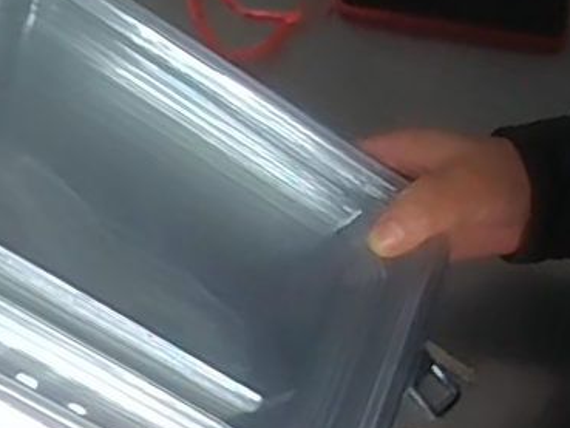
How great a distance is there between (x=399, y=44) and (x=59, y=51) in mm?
328

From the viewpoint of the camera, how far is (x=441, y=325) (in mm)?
582

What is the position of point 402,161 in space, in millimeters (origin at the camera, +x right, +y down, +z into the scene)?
(53, -24, 388)

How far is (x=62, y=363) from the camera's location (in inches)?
11.58

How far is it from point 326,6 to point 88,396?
383mm

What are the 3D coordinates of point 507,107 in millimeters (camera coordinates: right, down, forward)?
(155, -74, 596)

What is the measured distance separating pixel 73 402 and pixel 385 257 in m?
0.134

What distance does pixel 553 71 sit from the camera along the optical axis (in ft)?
1.942

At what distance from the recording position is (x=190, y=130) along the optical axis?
0.353 metres

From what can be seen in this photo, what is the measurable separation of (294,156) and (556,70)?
1.011 ft

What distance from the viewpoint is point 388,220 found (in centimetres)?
35.3

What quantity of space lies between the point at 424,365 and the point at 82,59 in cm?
28.1

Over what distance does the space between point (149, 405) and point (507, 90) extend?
390 millimetres

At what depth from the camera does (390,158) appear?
0.392 meters

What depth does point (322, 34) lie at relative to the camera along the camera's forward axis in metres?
0.603

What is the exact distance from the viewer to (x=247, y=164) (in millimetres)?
358

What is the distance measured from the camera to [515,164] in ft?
1.228

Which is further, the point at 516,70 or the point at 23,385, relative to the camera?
the point at 516,70

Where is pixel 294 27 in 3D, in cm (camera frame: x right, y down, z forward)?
(0.7, -13.0, 59.8)
